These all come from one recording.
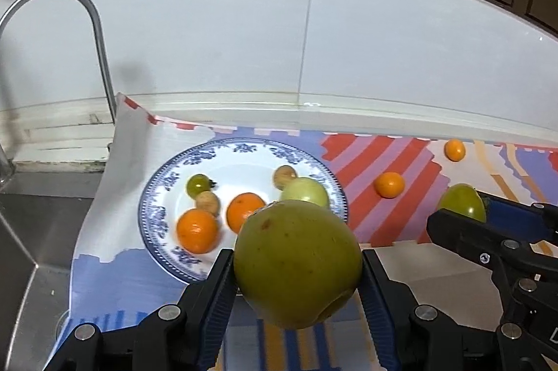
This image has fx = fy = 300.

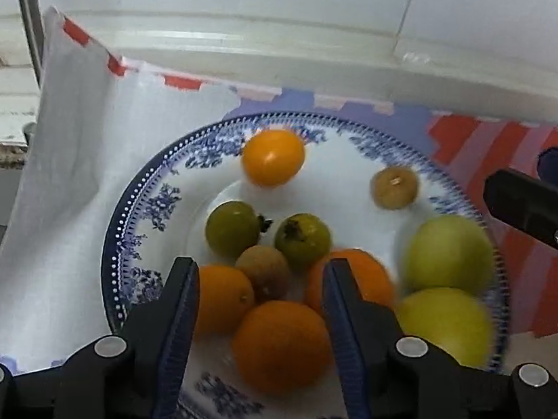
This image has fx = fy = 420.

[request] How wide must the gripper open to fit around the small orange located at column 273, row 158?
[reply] My estimate is 3.7 cm.
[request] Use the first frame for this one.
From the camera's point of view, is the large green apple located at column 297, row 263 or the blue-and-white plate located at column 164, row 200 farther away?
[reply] The blue-and-white plate.
